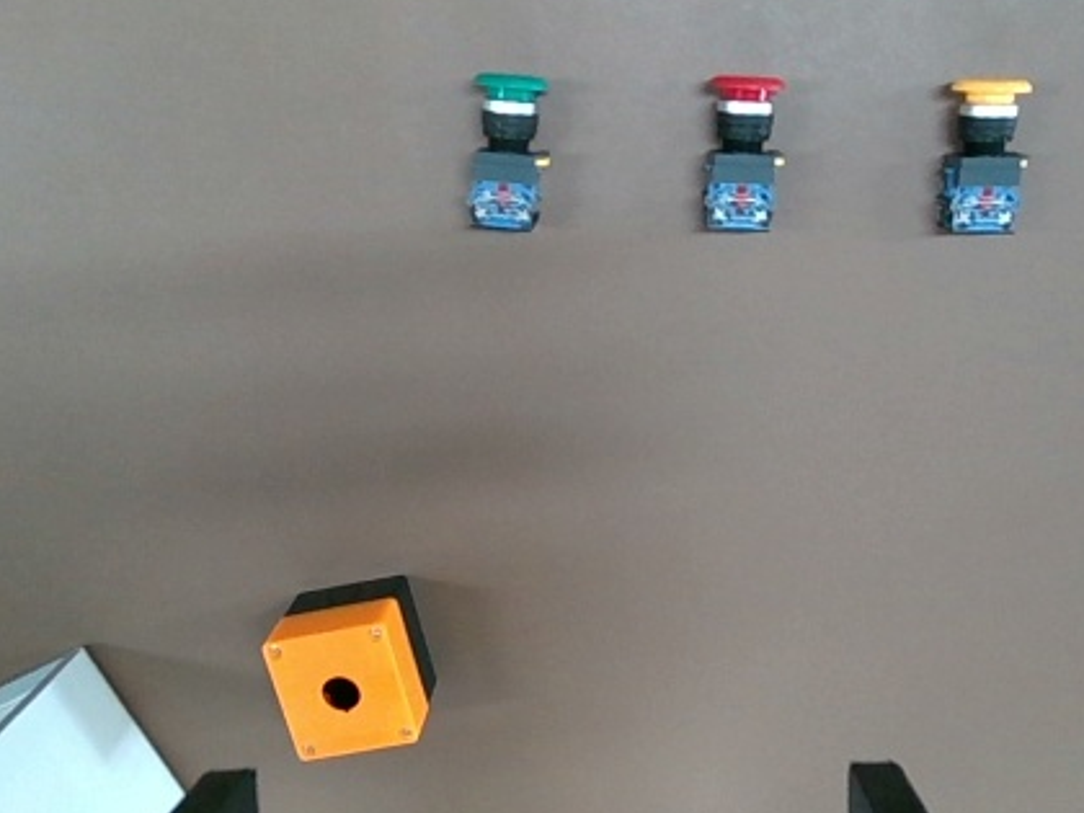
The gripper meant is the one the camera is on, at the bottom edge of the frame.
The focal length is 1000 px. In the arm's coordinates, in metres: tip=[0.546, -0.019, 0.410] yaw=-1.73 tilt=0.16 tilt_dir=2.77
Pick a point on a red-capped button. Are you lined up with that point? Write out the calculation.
Red-capped button: pixel (731, 86)
Going straight down, the gripper lands at: (617, 327)
Gap right in the picture ≈ 0.060 m
Gap up in the picture ≈ 0.126 m
Picture right, in the arm's axes = (cos(yaw), sin(yaw)) = (cos(-1.73), sin(-1.73)) = (-0.159, -0.987)
Picture up, in the arm's axes = (-sin(yaw), cos(yaw)) = (0.987, -0.159)
Move = gap right × picture right + gap up × picture up = 0.060 × (-0.159, -0.987) + 0.126 × (0.987, -0.159) = (0.115, -0.079) m
New position = tip + move = (0.546, -0.019) + (0.115, -0.079) = (0.661, -0.098) m
Distance to move = √(0.115² + (-0.079)²) = 0.140 m
Lined up (within 0.02 m)? 0.140 ≥ 0.02, so no
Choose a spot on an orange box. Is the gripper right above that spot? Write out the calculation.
Orange box: pixel (347, 659)
Going straight down, the gripper lands at: (617, 327)
Gap right in the picture ≈ -0.151 m
Gap up in the picture ≈ -0.174 m
Picture right, in the arm's axes = (cos(yaw), sin(yaw)) = (cos(-1.73), sin(-1.73)) = (-0.159, -0.987)
Picture up, in the arm's axes = (-sin(yaw), cos(yaw)) = (0.987, -0.159)
Move = gap right × picture right + gap up × picture up = -0.151 × (-0.159, -0.987) + (-0.174) × (0.987, -0.159) = (-0.148, 0.177) m
New position = tip + move = (0.546, -0.019) + (-0.148, 0.177) = (0.398, 0.158) m
Distance to move = √((-0.148)² + 0.177²) = 0.231 m
Lined up (within 0.02 m)? 0.231 ≥ 0.02, so no
